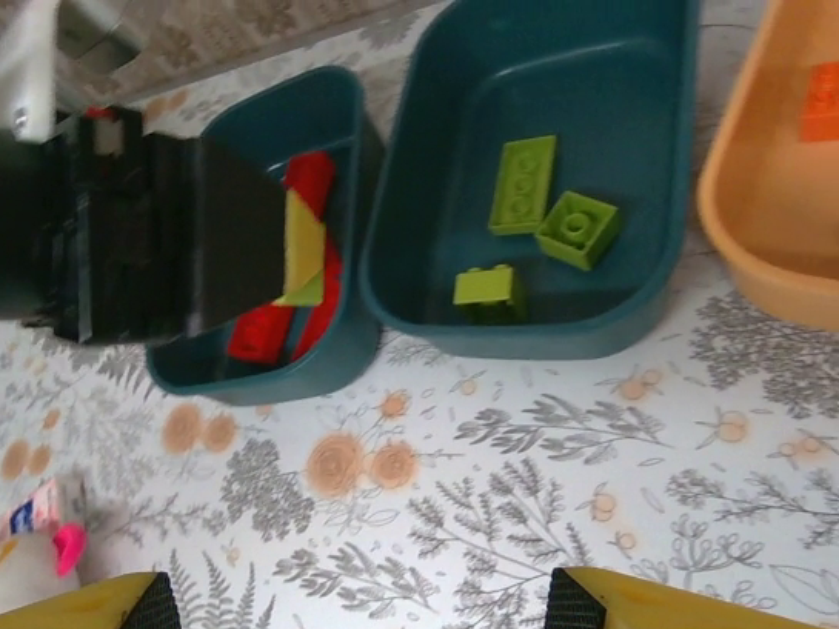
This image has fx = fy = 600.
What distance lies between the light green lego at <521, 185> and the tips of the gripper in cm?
33.4 centimetres.
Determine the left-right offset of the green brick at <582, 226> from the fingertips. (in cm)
12.8 centimetres right.
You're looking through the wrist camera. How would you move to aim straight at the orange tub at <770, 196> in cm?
21.2 centimetres right; 2.3 centimetres up.
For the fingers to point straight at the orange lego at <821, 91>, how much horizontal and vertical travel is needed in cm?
23.0 centimetres right; 7.2 centimetres up.
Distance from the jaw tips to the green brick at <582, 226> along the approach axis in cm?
26.6 centimetres.
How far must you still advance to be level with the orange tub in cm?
24.1 centimetres.
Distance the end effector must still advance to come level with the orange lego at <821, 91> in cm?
25.1 centimetres.
